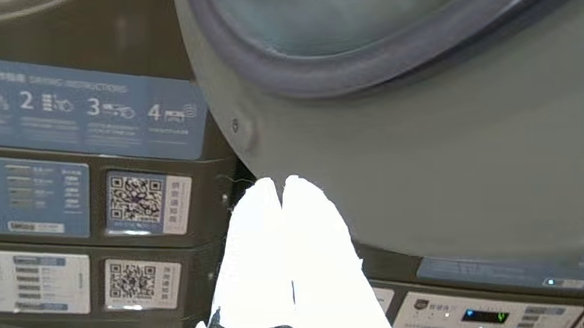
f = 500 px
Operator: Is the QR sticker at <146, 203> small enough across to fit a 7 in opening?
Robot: yes
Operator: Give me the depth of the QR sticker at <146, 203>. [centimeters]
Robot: 60.8 cm
